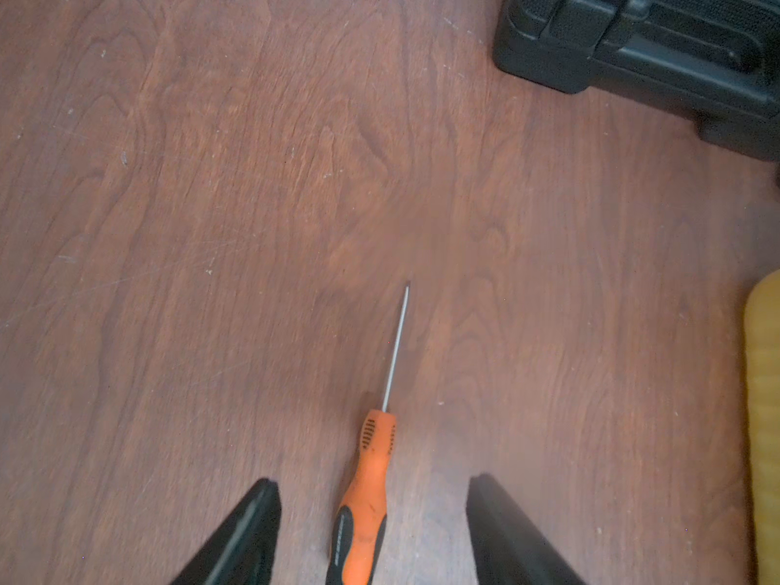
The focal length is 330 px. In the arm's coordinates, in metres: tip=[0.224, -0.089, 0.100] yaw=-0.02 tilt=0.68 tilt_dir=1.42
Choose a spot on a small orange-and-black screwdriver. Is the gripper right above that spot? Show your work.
Small orange-and-black screwdriver: pixel (377, 436)
Where the gripper would land: (361, 434)
Gap right in the image: about 0.008 m
Gap up in the image: about 0.000 m
Image right, in the arm's axes = (cos(yaw), sin(yaw)) = (cos(-0.02), sin(-0.02)) = (1.000, -0.020)
Image up, in the arm's axes = (-sin(yaw), cos(yaw)) = (0.020, 1.000)
Move = gap right * image right + gap up * image up = 0.008 * (1.000, -0.020) + 0.000 * (0.020, 1.000) = (0.008, 0.000) m
Target = tip + move = (0.224, -0.089) + (0.008, 0.000) = (0.232, -0.089) m
Length of the move = sqrt(0.008^2 + 0.000^2) = 0.008 m
Lined up (within 0.02 m)? 0.008 < 0.02, so yes
